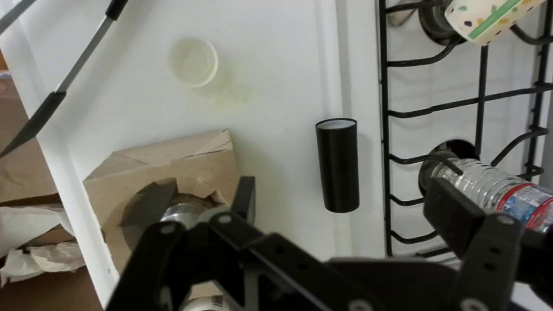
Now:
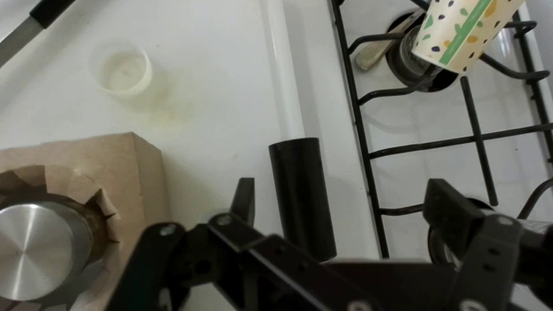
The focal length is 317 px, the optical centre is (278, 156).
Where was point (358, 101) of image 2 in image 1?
[387, 63]
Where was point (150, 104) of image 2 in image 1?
[216, 88]
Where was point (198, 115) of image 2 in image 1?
[257, 96]
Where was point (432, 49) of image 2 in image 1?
[464, 22]
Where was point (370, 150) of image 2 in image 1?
[389, 105]
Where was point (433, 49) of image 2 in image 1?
[465, 23]
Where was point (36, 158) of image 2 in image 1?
[169, 173]
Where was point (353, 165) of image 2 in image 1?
[374, 120]
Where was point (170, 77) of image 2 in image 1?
[231, 62]
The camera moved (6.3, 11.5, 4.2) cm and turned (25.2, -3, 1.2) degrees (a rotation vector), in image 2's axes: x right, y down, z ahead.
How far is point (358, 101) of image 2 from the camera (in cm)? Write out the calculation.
Match in image 1: (387, 63)
Lens distortion: small
Corrected for the turn = (387, 63) rotated by (-25.2, 3, -1.2) degrees = (402, 203)
Parallax in y = 203 - 101 = 102 px
Pixels from centre = 203 - 156 = 47 px
Depth = (focal length × move down - pixels from centre × move ahead) / parallax = (317 × 11.5 - 47 × 4.2) / 102 = (3645.5 - 197.4) / 102 = 3448.1 / 102 = 33.8 cm
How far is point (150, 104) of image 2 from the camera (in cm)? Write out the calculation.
Match in image 1: (216, 88)
Lens distortion: small
Corrected for the turn = (216, 88) rotated by (-25.2, 3, -1.2) degrees = (233, 231)
Parallax in y = 231 - 104 = 127 px
Pixels from centre = 231 - 156 = 75 px
Depth = (focal length × move down - pixels from centre × move ahead) / parallax = (317 × 11.5 - 75 × 4.2) / 127 = (3645.5 - 315) / 127 = 3330.5 / 127 = 26.2 cm
